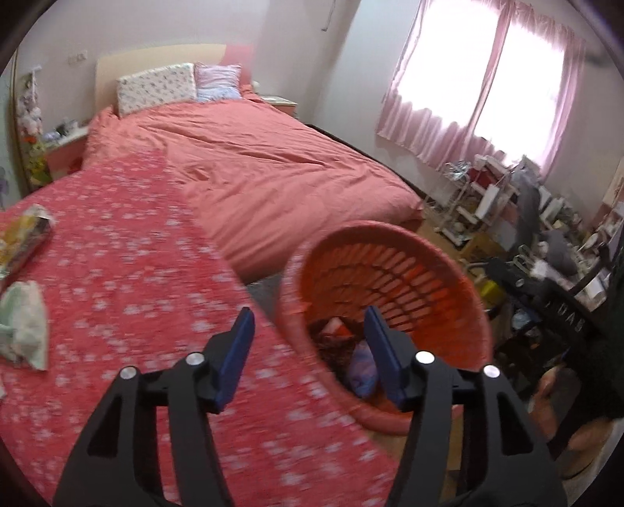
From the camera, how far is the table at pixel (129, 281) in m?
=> 0.164
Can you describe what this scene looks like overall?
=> This is a bedroom with a bed made up in coral-coloured bedding near a window with pink curtains. In front are a red flowered cloth and a large orange plastic basket with a few items in it, with black gripper jaws along the bottom edge. The right side of the room is cluttered with assorted items.
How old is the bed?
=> Can't tell from the photo.
